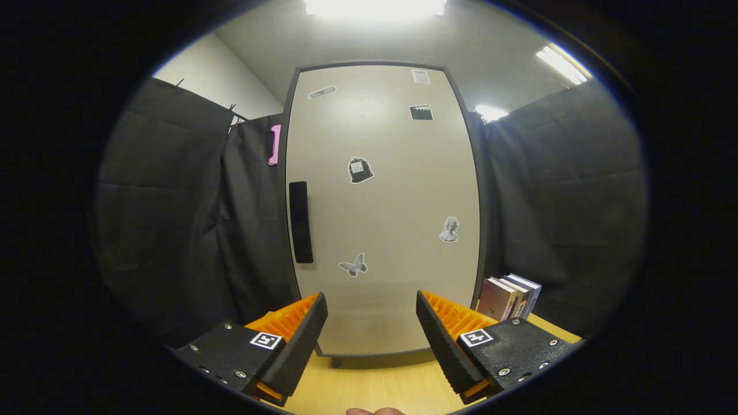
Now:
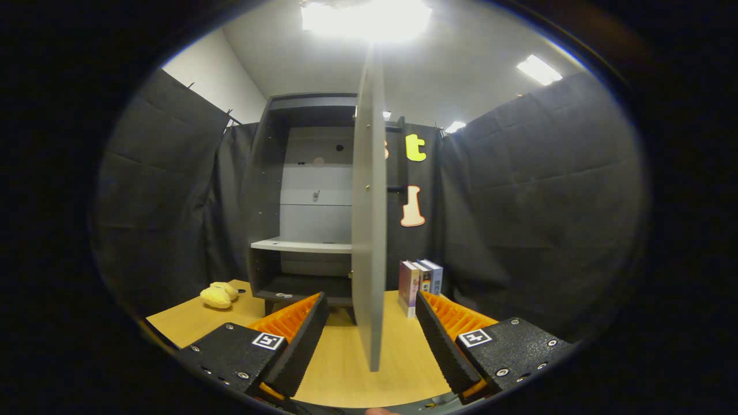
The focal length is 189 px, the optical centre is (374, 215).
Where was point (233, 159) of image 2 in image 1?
[244, 161]
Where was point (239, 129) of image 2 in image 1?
[247, 126]
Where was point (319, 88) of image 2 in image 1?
hidden
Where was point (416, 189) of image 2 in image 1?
hidden
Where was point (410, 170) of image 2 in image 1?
hidden
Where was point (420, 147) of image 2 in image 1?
hidden
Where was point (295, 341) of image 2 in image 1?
on the gripper
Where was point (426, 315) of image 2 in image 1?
on the gripper
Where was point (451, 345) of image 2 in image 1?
on the gripper
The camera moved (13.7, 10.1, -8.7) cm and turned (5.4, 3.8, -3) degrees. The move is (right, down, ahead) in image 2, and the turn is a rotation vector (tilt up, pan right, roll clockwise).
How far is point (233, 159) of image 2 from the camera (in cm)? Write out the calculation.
Match in image 1: (244, 161)
Lens distortion: too large to triangulate
Depth by eye ≈ 100.7 cm
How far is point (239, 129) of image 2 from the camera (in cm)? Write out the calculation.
Match in image 1: (247, 126)
Lens distortion: too large to triangulate
Depth by eye ≈ 107.6 cm
